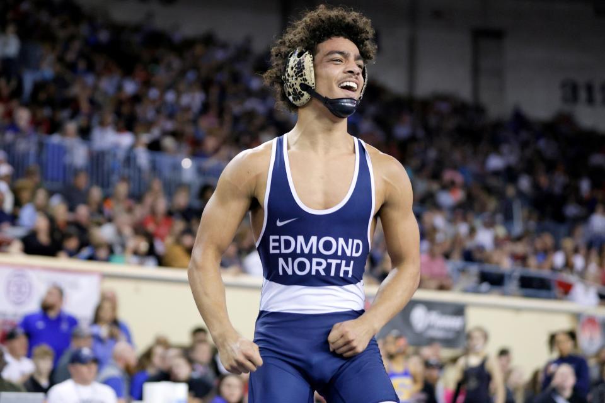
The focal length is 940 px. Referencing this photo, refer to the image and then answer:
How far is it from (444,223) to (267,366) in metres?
13.2

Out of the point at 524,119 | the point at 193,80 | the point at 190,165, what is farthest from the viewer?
the point at 524,119

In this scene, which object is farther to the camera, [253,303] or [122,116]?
[122,116]

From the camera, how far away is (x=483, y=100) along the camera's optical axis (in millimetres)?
28031

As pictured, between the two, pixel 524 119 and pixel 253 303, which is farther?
pixel 524 119

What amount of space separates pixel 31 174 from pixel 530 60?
20425 mm

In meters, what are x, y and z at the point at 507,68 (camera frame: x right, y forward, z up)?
(6.24, 28.64, 4.06)

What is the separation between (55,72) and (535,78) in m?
17.2

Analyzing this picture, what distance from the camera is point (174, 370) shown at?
8.84 m

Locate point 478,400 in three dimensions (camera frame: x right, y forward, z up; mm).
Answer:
(1845, 9891, -2097)

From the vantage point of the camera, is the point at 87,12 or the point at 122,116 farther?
the point at 87,12

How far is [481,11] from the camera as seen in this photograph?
28.7 meters

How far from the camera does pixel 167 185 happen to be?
46.8ft

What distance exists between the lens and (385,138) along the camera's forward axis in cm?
2223

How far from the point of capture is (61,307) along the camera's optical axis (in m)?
9.73

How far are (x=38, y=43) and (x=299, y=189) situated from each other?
13783 millimetres

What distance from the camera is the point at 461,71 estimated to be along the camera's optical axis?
2825 cm

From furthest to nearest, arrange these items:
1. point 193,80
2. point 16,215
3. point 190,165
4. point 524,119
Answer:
point 524,119
point 193,80
point 190,165
point 16,215

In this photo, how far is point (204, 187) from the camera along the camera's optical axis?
542 inches

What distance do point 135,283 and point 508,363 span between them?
4.82 m

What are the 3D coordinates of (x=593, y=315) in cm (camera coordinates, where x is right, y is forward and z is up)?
(456, 1474, -178)

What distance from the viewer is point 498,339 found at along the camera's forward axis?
14047mm

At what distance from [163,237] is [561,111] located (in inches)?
750
